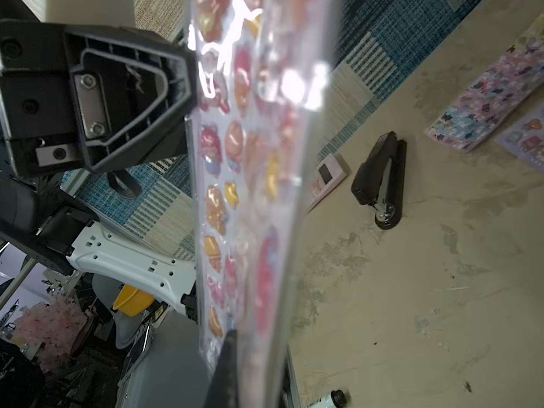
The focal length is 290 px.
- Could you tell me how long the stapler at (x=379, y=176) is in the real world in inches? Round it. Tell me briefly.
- It measures roughly 5 inches.
